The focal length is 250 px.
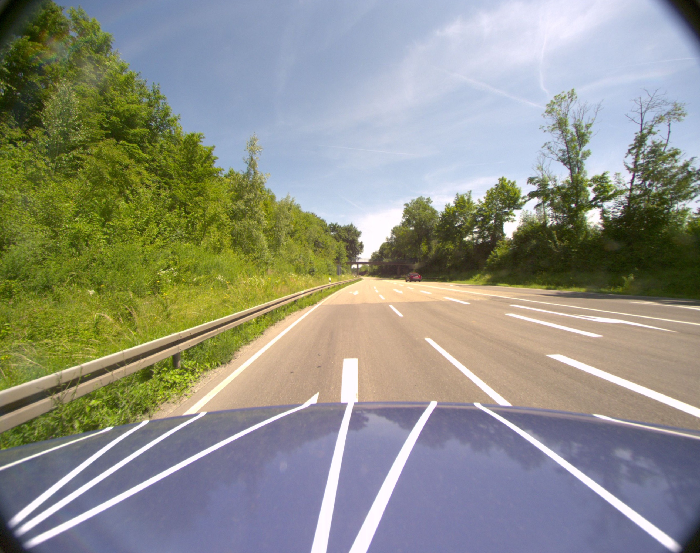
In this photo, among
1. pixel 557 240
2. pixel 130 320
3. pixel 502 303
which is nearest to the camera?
pixel 130 320

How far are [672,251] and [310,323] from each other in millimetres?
23037

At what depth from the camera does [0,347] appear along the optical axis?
4227mm

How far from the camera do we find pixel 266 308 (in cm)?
751

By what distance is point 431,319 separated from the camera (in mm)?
8740

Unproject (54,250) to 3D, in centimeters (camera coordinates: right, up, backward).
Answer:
(-801, 77, -663)

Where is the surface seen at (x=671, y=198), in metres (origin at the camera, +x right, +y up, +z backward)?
(21.46, 5.42, -16.46)

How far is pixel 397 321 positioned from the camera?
27.9 feet

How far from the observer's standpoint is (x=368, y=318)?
362 inches

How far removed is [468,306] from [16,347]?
13.1 meters

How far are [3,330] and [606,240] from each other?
30.5m

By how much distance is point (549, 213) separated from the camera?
2511 centimetres

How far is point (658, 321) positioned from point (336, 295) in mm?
16281

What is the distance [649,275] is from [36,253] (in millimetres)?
29281

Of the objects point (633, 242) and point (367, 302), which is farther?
point (633, 242)

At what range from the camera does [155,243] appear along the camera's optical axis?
9600 millimetres

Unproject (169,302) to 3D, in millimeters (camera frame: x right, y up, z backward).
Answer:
(-6612, -845, -8921)

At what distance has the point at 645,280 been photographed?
15.9 m

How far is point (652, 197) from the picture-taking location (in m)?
16.9

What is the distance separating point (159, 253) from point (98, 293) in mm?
4872

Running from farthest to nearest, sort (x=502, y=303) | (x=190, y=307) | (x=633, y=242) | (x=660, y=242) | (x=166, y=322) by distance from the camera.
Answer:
(x=633, y=242)
(x=660, y=242)
(x=502, y=303)
(x=190, y=307)
(x=166, y=322)

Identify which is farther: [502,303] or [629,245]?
[629,245]
